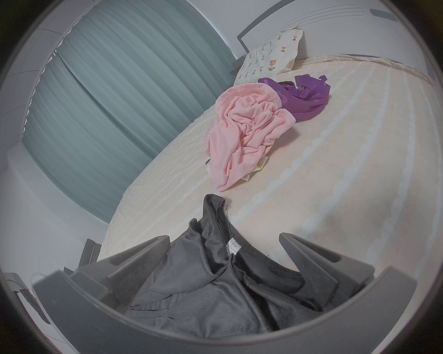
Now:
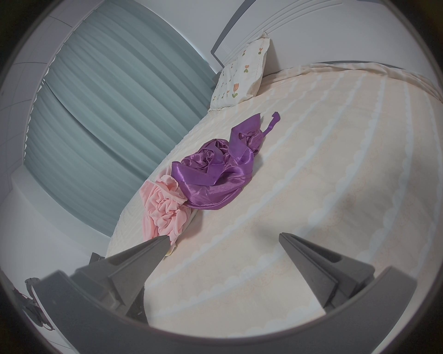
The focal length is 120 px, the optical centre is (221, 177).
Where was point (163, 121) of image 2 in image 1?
[180, 98]
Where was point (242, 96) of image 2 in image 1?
[281, 69]
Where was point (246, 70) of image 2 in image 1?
[282, 50]
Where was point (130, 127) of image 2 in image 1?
[144, 102]
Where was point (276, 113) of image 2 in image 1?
[323, 76]
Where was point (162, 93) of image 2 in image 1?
[182, 71]
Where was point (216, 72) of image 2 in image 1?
[237, 57]
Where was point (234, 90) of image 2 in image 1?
[270, 65]
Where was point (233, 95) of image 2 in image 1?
[270, 69]
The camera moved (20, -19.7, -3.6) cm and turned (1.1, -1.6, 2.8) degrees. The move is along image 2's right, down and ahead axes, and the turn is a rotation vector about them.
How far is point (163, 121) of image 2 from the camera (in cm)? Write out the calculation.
Same point in image 1: (180, 98)
Lens distortion: too large to triangulate
Depth ≈ 123.2 cm
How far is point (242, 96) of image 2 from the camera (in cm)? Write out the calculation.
Same point in image 1: (281, 69)
Lens distortion: too large to triangulate
Depth ≈ 49.0 cm
